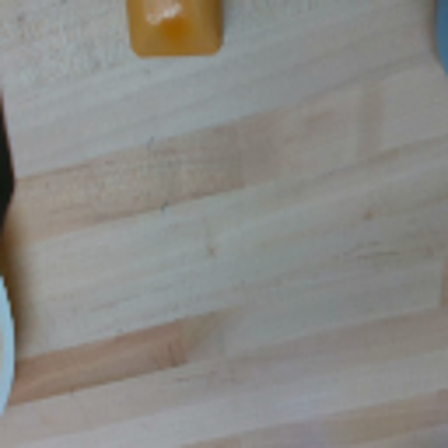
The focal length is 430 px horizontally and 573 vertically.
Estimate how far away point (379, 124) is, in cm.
26.7
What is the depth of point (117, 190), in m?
0.280
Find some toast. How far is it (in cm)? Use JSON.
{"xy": [173, 26], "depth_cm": 21.1}
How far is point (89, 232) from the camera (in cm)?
29.2
